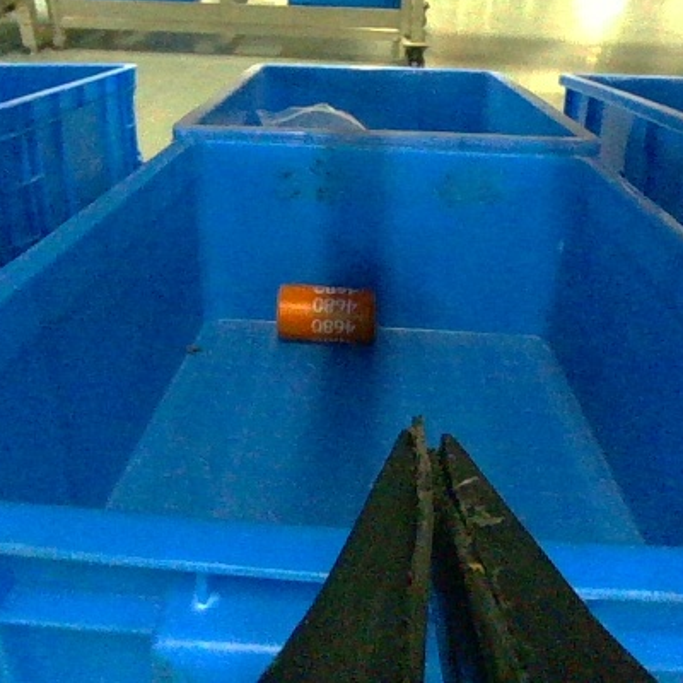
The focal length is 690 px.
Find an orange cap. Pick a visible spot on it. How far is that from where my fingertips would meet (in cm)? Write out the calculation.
Where the fingertips would meet: at (403, 442), depth: about 10.1 cm
Orange cap: at (313, 311), depth: about 54.6 cm
Ahead = object depth - fingertip depth = 54.6 - 10.1 = 44.5 cm
Right of the fingertips: about -3.2 cm
Down from the fingertips: about -0.3 cm
Total distance = sqrt(ahead^2 + right^2 + down^2) = sqrt(44.5^2 + (-3.2)^2 + (-0.3)^2) = 44.6 cm
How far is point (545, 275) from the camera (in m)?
0.562
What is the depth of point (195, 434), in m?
0.457
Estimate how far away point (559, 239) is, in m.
0.550
